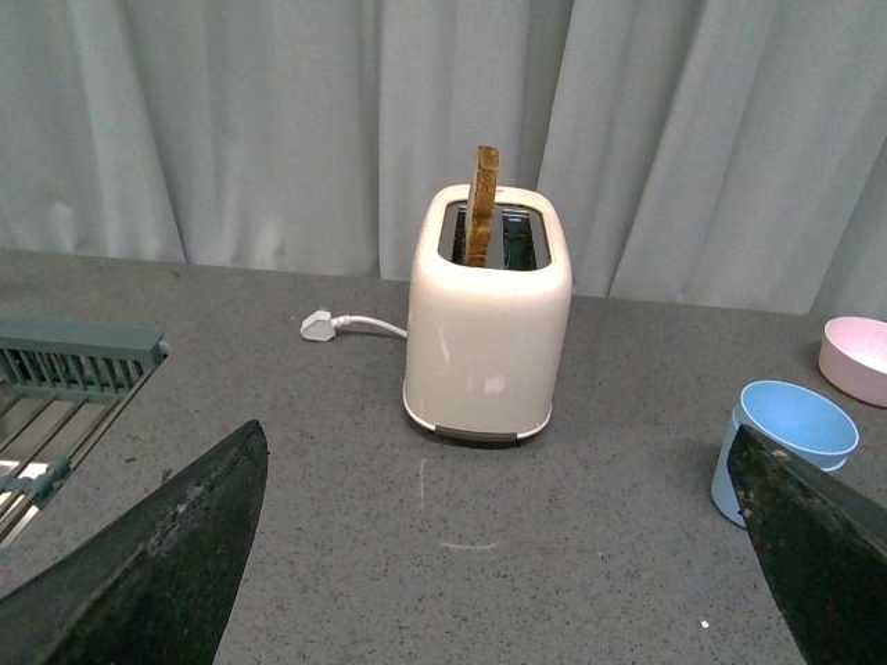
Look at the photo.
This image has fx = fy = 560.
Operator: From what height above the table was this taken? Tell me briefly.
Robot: The camera is at 348 mm.
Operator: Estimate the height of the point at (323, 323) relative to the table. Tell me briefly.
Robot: Its height is 23 mm.
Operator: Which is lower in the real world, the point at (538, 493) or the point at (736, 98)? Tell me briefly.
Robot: The point at (538, 493) is lower.
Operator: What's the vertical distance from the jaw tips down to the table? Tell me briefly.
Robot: The tips are 277 mm up.
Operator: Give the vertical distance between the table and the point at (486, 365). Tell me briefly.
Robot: Its height is 94 mm.
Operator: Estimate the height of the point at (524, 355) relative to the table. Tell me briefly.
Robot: It's 104 mm up.
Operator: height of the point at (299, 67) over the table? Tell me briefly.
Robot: Its height is 259 mm.
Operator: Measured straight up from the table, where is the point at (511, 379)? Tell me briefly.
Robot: It's 80 mm up.
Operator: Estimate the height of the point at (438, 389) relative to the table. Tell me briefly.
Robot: Its height is 63 mm.
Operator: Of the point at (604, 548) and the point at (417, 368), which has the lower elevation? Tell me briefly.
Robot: It's the point at (604, 548).
